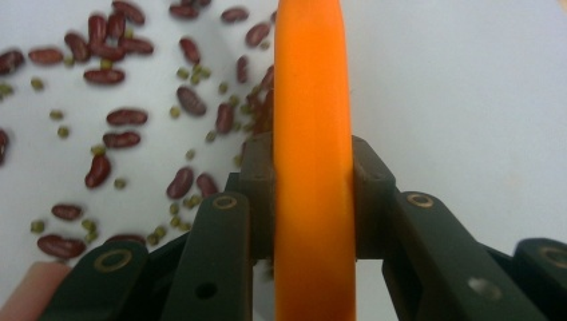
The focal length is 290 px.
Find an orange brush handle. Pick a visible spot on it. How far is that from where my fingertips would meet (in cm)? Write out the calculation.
Where the fingertips would meet: pixel (306, 177), depth ≈ 11.2 cm
Orange brush handle: pixel (313, 269), depth ≈ 6.5 cm
Forward = object depth - fingertip depth = 6.5 - 11.2 = -4.7 cm
Right of the fingertips ≈ -0.2 cm
Down from the fingertips ≈ 1.8 cm
Straight-line distance = √(forward² + right² + down²) = √((-4.7)² + (-0.2)² + 1.8²) = 5.0 cm
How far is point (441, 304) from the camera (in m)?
0.045
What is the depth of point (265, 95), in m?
0.156
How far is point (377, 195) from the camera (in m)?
0.067
